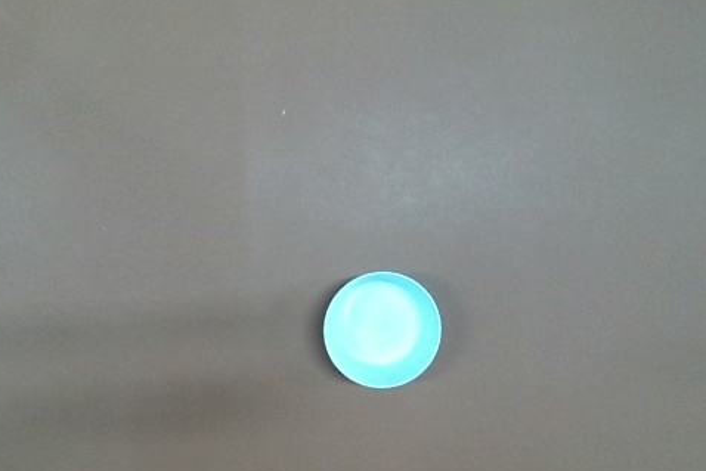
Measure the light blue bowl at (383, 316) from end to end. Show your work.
True size: about 12.1 cm
Endpoints: (324, 329), (440, 329)
Size in the image = 440 - 324 = 116 px
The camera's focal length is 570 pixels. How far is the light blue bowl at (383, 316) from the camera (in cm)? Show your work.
Depth = focal length * true size / size in the image = 570 * 12.1 / 116 = 59.5 cm
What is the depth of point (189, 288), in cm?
61.5
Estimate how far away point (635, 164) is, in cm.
59.9
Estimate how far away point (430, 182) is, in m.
0.602
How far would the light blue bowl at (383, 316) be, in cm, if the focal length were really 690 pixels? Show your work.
Depth = focal length * true size / size in the image = 690 * 12.1 / 116 = 72.0 cm
